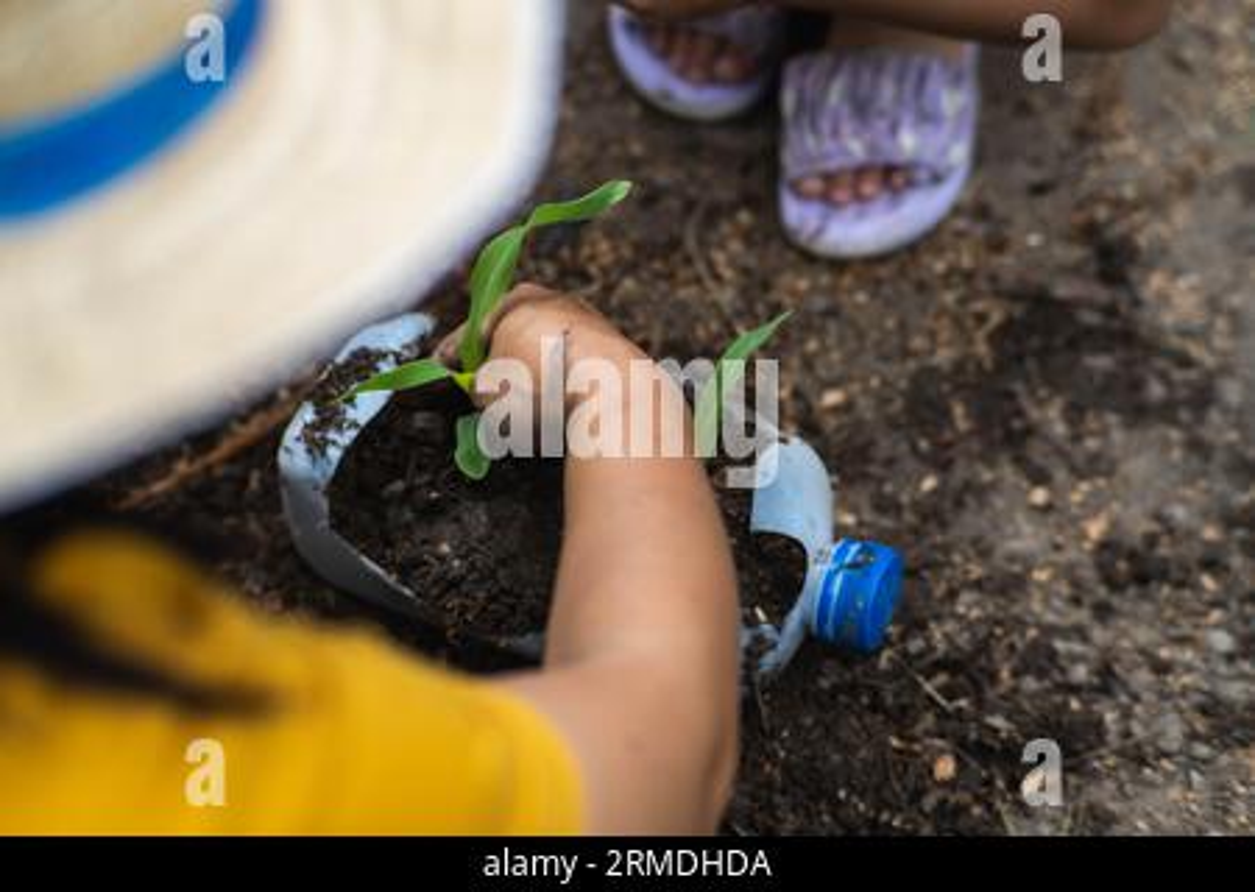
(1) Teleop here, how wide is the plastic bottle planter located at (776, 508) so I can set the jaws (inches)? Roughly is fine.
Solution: ~6 in.
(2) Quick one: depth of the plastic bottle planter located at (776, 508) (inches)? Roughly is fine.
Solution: ~41 in.
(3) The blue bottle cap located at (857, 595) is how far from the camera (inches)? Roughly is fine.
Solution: ~41 in.
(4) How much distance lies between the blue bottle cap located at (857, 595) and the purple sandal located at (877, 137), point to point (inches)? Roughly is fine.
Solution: ~12 in.
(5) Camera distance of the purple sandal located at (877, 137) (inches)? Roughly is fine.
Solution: ~50 in.
